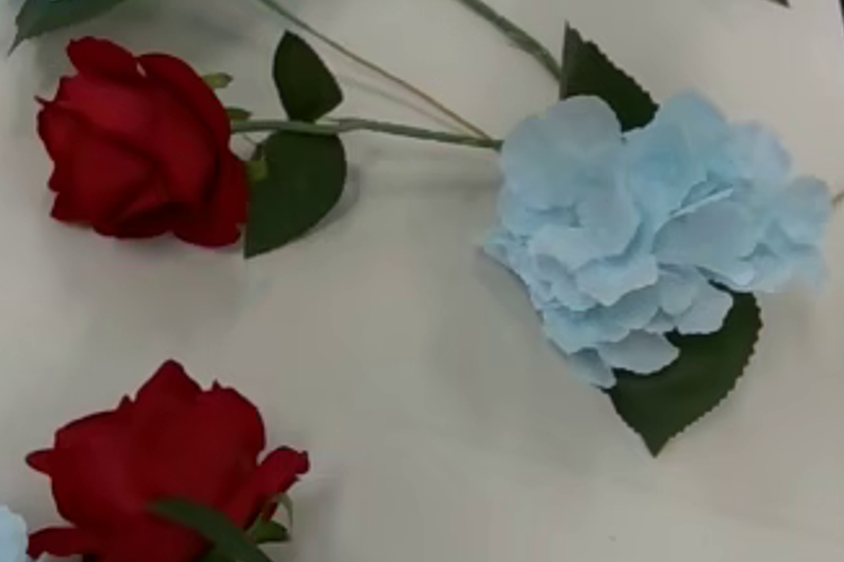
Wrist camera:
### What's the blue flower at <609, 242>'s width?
Roughly 0.135 meters

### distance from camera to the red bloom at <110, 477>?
Roughly 0.324 meters

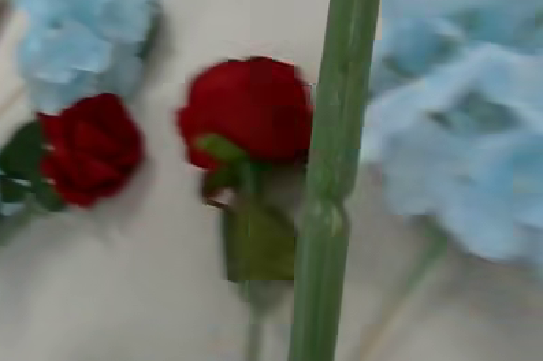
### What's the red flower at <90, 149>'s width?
Roughly 0.078 meters

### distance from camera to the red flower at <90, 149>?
Roughly 0.395 meters

